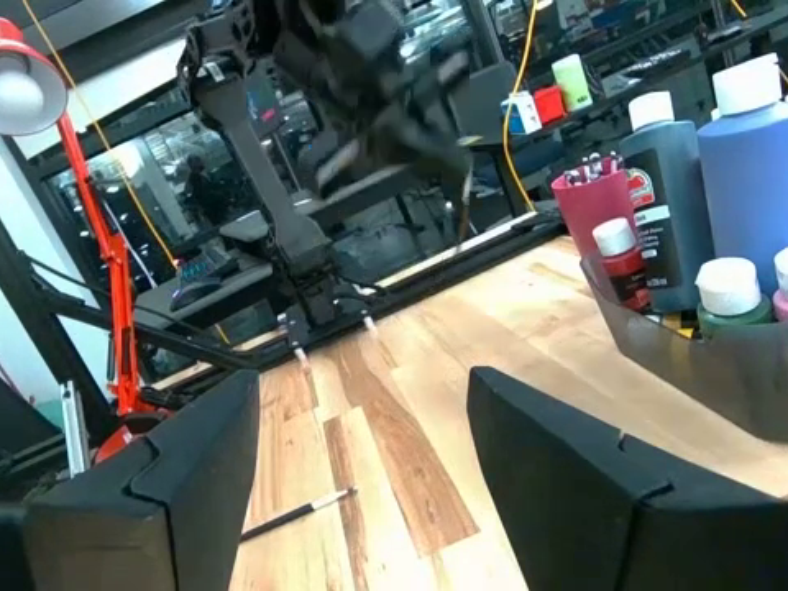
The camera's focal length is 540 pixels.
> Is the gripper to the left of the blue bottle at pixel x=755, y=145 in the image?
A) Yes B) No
A
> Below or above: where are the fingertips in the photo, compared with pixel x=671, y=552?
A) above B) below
A
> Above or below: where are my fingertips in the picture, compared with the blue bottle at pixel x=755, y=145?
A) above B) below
B
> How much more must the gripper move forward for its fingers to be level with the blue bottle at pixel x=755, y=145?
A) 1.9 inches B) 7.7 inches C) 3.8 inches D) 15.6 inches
B
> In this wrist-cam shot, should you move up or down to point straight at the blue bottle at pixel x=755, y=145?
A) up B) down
A
